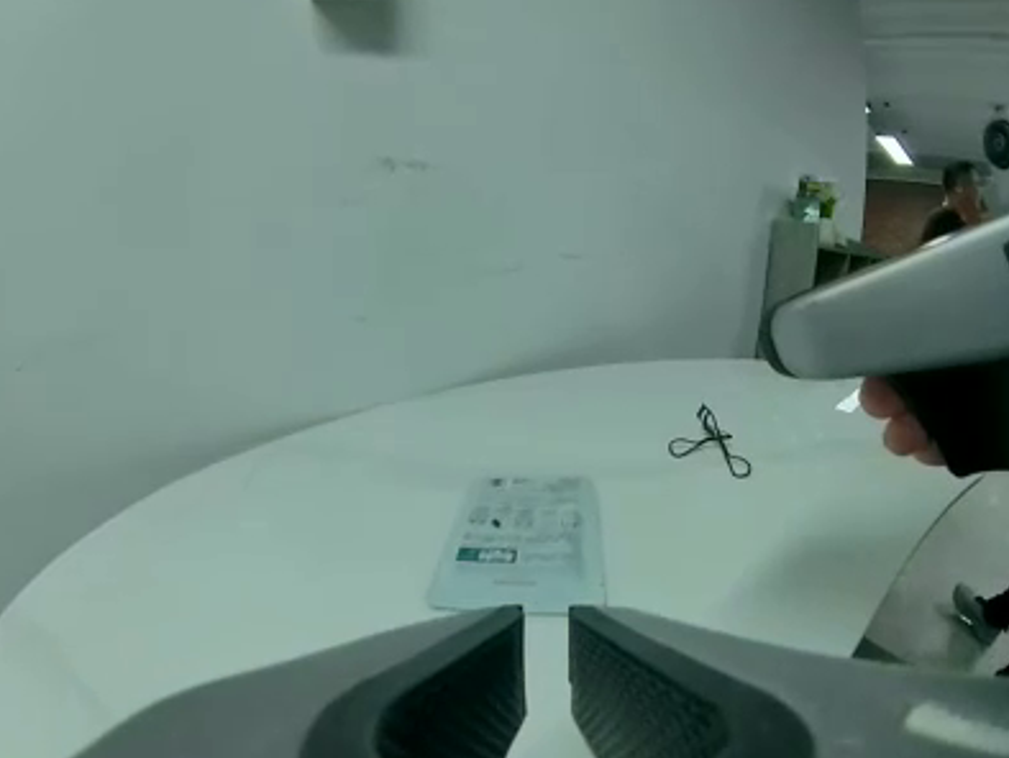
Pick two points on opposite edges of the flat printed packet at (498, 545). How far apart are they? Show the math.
True size ≈ 11.5 cm
Opposite edges: (444, 545), (600, 545)
Apparent size = 600 - 444 = 156 px
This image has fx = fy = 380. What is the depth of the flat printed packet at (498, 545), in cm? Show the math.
Distance = focal length * true size / apparent size = 380 * 11.5 / 156 = 28.0 cm
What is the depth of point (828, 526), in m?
0.267
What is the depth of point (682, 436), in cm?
41.0
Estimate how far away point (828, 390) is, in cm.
52.1
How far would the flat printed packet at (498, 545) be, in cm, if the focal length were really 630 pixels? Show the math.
Distance = focal length * true size / apparent size = 630 * 11.5 / 156 = 46.4 cm
